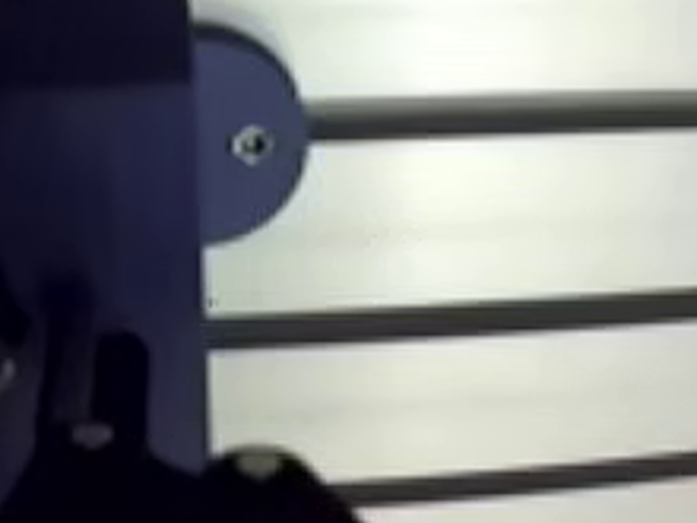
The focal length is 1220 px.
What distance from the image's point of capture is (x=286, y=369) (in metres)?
0.277

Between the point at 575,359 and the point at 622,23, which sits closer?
the point at 622,23

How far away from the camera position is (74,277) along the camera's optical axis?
17.6cm

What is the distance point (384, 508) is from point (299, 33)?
12.8 cm

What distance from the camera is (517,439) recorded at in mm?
297

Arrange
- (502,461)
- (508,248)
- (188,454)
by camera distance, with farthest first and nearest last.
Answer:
(502,461) → (508,248) → (188,454)

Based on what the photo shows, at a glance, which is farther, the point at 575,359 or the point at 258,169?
the point at 575,359

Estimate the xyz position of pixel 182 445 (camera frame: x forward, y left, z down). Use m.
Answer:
(0.191, 0.026, 0.029)

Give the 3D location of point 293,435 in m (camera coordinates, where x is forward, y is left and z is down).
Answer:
(0.286, 0.013, 0.041)

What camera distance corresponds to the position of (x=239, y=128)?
23.3 centimetres

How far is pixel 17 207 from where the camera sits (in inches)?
6.71

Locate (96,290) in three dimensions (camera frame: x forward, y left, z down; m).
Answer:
(0.178, 0.037, 0.004)

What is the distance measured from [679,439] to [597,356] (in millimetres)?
39

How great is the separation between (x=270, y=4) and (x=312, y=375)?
8.9cm

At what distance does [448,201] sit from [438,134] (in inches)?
0.61

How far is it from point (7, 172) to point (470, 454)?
16.3 cm

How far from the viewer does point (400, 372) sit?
0.282 m

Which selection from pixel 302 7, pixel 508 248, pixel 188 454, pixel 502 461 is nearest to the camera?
pixel 188 454

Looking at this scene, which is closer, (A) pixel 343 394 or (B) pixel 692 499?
(A) pixel 343 394

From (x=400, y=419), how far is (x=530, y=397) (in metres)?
0.032

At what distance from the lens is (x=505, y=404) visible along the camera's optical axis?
0.291 m

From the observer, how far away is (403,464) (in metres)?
0.296

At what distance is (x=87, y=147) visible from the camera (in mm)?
167
